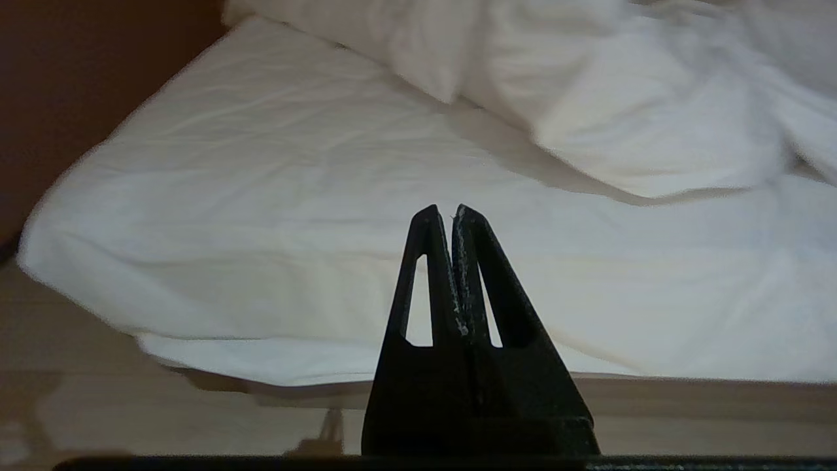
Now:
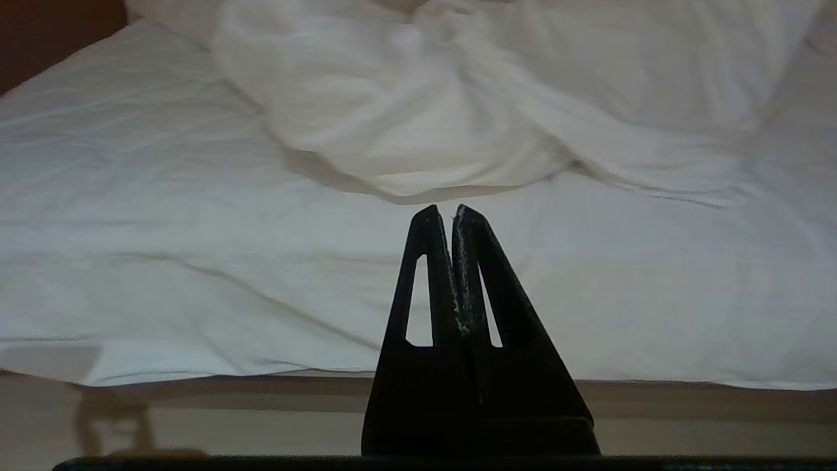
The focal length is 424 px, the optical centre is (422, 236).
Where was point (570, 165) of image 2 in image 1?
[792, 167]
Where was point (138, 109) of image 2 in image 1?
[310, 106]
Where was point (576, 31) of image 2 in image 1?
[801, 32]
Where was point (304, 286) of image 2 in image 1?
[536, 287]
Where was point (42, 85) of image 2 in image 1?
[198, 82]
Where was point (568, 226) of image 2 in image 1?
[807, 228]
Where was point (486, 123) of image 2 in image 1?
[753, 125]
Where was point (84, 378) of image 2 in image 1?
[272, 377]
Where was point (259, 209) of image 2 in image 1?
[493, 209]
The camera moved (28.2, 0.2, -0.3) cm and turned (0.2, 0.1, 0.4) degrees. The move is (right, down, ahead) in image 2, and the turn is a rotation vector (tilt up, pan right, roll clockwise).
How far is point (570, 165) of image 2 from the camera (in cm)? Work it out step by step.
Same point in image 1: (792, 167)
Lens distortion: small
With the camera's turn undone = (792, 167) rotated by (-0.2, -0.1, -0.4) degrees = (790, 166)
Shift in x = 790 - 570 = 220 px
Pixels from centre = 790 - 422 = 368 px
Depth = (focal length * move right - pixels from centre * move ahead) / shift = (424 * 28.2 - 368 * (-0.3)) / 220 = (11956.8 - (-110.4)) / 220 = 12067.2 / 220 = 54.9 cm
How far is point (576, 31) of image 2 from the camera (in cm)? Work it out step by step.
Same point in image 1: (801, 32)
Lens distortion: small
With the camera's turn undone = (801, 32) rotated by (-0.2, -0.1, -0.4) degrees = (798, 32)
Shift in x = 798 - 576 = 222 px
Pixels from centre = 798 - 422 = 376 px
Depth = (focal length * move right - pixels from centre * move ahead) / shift = (424 * 28.2 - 376 * (-0.3)) / 222 = (11956.8 - (-112.8)) / 222 = 12069.6 / 222 = 54.4 cm
